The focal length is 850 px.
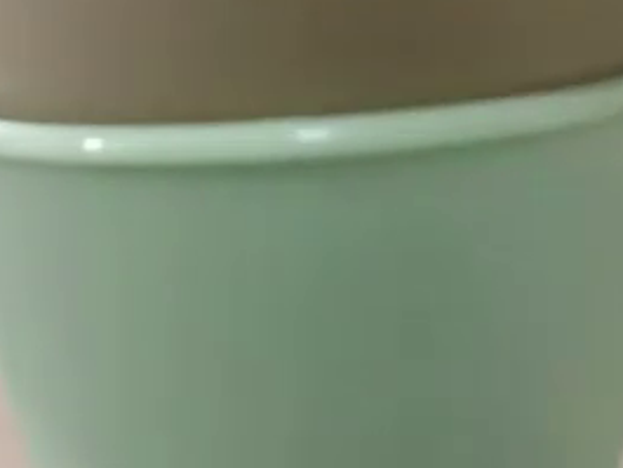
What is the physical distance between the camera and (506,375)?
0.065 meters

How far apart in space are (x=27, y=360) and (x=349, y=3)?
0.041 metres

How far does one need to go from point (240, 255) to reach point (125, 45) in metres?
0.017

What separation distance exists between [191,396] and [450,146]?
0.090 feet

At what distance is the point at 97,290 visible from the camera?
6.2 centimetres

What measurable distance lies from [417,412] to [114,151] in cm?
3.0

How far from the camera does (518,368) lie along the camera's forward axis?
0.066 metres

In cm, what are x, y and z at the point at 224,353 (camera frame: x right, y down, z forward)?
(-0.6, 0.9, 6.2)

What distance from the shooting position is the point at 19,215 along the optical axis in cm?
6.2

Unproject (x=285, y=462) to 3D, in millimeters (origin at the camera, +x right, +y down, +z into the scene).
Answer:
(-2, 18, 66)

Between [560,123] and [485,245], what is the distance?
1.0cm

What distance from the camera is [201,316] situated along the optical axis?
0.061 meters

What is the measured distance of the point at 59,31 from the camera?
0.195 feet

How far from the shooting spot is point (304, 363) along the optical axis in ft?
0.203

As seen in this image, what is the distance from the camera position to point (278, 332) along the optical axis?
6.1cm

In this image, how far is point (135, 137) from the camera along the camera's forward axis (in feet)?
0.184

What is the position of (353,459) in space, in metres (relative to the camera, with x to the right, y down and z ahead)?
(0.003, 0.018, 0.066)
